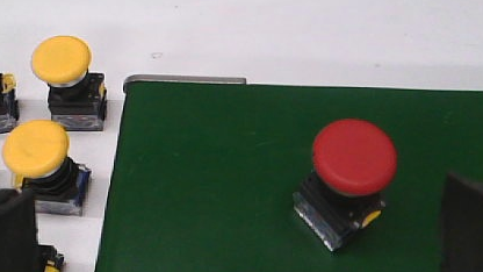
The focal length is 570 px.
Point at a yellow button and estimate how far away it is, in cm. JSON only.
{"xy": [34, 151], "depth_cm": 33.2}
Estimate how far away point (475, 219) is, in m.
0.090
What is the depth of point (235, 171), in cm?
33.3
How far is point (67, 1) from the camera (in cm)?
50.0
